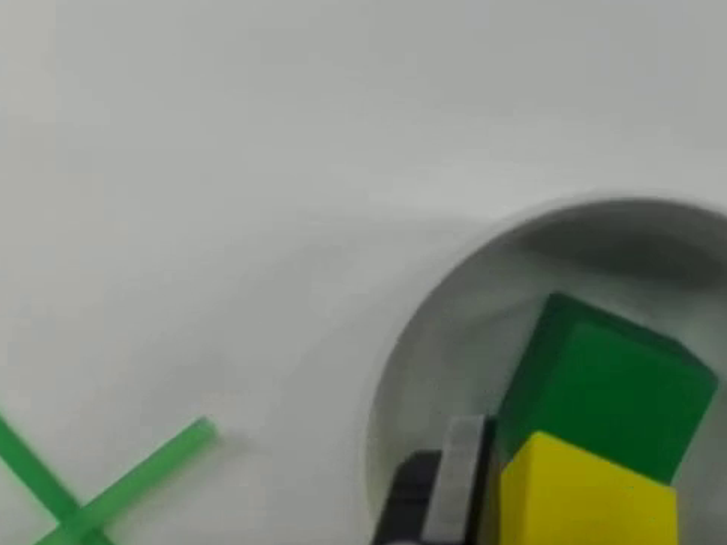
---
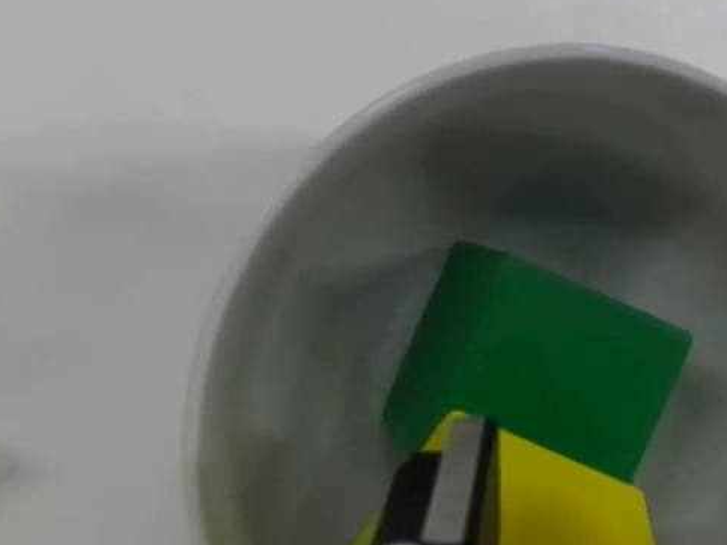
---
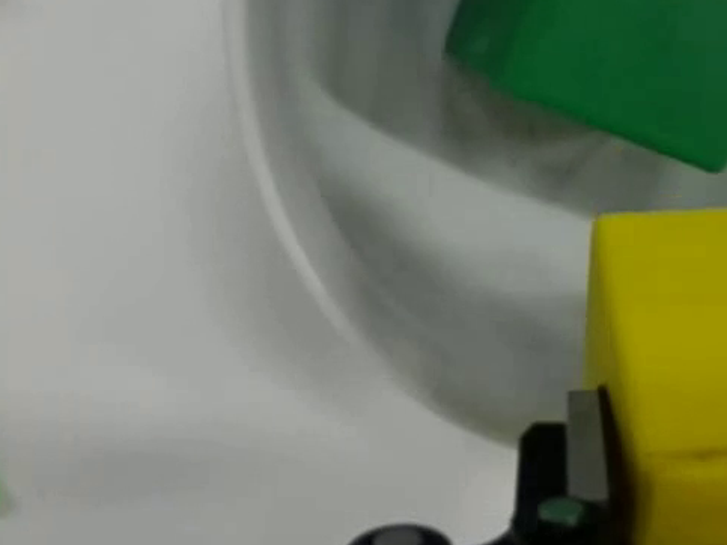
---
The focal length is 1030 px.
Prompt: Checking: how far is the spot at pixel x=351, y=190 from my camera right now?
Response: Roughly 8.8 inches from the viewpoint.

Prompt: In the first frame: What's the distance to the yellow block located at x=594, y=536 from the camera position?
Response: I'd estimate 10.6 inches.

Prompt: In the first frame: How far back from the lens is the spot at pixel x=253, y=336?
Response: Its depth is about 14.2 inches.

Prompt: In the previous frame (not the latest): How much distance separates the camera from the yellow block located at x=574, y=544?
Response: Approximately 7.5 inches.

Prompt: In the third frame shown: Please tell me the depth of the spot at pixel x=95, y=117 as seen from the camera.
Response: Somewhere near 9.2 inches.

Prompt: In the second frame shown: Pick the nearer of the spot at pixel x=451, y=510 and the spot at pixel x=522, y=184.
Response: The spot at pixel x=451, y=510, it seems.

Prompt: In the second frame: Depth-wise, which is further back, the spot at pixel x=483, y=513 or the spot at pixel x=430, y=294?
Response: The spot at pixel x=430, y=294, it's more distant.

